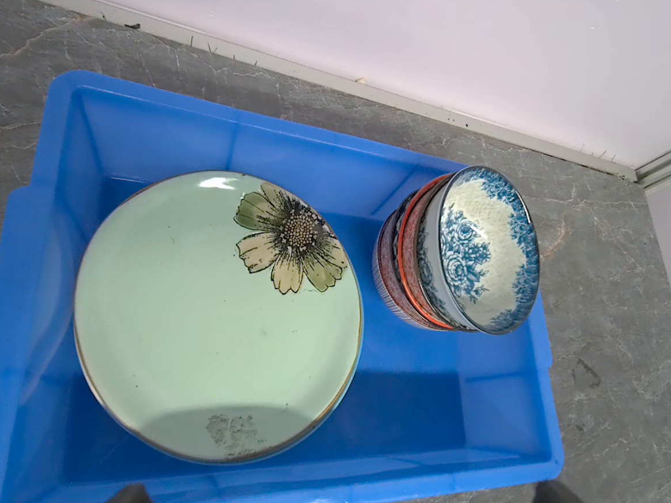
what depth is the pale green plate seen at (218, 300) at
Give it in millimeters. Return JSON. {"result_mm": 292}
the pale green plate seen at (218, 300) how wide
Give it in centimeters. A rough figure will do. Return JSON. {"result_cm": 20}
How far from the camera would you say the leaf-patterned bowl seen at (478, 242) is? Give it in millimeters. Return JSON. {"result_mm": 341}
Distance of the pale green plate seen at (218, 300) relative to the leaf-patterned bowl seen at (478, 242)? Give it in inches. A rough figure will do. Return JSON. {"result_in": 9}
